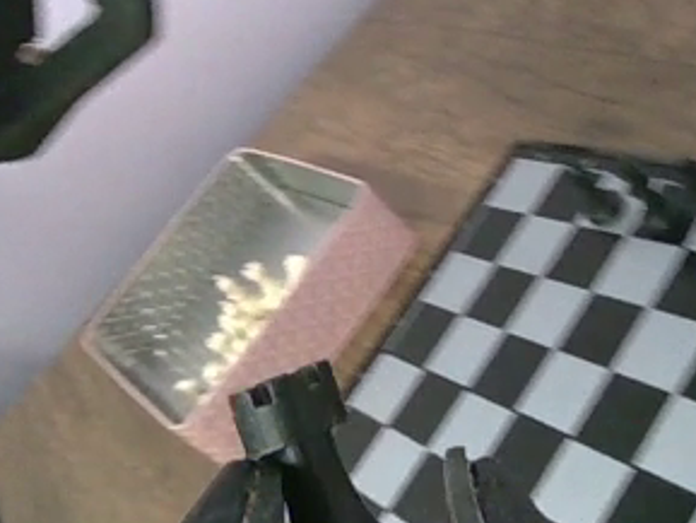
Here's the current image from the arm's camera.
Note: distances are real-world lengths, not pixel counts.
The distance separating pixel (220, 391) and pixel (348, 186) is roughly 13.9 cm.
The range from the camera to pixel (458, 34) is 67.2 cm.
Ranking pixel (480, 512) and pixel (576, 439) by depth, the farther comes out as pixel (576, 439).
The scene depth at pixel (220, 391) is 50.1 cm.
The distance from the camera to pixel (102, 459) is 62.4 cm.
